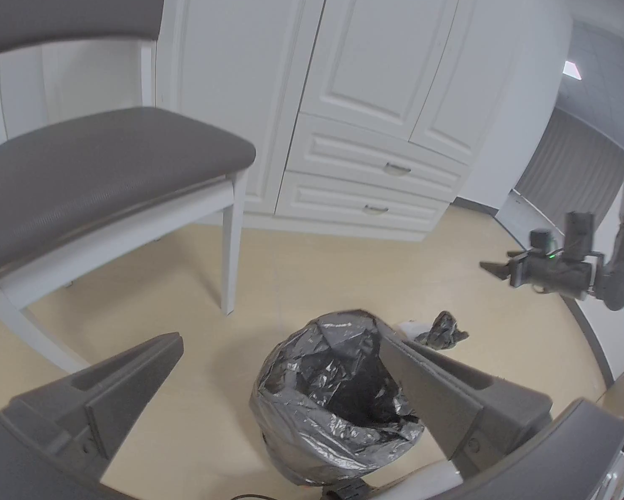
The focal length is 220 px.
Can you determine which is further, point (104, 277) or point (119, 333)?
point (104, 277)

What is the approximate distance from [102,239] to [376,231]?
0.961 metres

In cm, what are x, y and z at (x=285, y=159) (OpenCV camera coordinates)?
(-7.7, -28.1, 63.8)

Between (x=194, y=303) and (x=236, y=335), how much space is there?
144mm

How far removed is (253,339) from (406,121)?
2.618ft

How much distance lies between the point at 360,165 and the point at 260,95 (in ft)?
1.292

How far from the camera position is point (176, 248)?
0.636m

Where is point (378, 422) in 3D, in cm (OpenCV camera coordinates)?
(12.0, 28.8, 31.2)

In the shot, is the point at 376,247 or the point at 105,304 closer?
the point at 105,304

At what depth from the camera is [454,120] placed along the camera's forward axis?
2.134ft

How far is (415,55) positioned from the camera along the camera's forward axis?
1.559 ft

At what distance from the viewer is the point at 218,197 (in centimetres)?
28.3

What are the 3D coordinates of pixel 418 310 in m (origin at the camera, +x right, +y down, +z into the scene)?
(0.389, 0.221, 0.761)

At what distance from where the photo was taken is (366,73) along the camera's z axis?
500mm

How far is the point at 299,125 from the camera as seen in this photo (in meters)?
0.569

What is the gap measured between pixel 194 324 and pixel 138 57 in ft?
2.184

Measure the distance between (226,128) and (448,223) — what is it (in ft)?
5.098

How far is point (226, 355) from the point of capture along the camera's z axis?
0.470 m

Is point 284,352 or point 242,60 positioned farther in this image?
point 242,60

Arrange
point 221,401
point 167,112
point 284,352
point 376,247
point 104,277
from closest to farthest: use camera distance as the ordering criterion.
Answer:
1. point 284,352
2. point 167,112
3. point 221,401
4. point 104,277
5. point 376,247

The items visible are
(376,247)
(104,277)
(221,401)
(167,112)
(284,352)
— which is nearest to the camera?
(284,352)

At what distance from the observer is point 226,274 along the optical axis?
1.427ft

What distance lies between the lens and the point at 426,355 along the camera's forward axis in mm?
74
